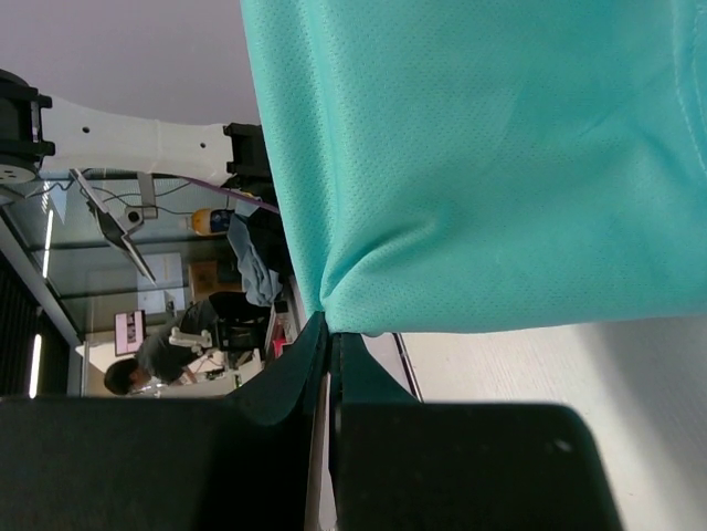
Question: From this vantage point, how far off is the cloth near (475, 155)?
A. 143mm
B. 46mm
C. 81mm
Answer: A

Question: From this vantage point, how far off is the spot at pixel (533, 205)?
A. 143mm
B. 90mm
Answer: A

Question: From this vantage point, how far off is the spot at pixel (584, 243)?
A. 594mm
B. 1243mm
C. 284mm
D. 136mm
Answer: D

